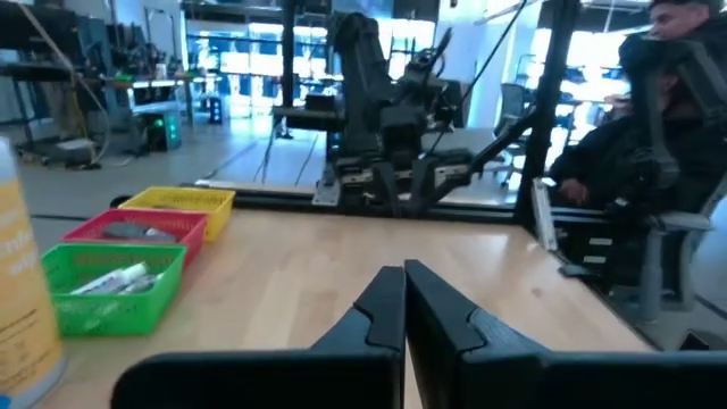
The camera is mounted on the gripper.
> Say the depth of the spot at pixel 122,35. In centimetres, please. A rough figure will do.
about 388 centimetres
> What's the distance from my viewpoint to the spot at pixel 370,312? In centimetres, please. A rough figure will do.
about 7 centimetres
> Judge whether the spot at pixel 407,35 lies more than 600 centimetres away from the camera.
no
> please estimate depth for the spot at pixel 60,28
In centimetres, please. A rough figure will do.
about 320 centimetres
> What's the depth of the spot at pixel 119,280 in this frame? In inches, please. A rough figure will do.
about 17 inches
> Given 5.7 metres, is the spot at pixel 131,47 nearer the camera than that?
yes
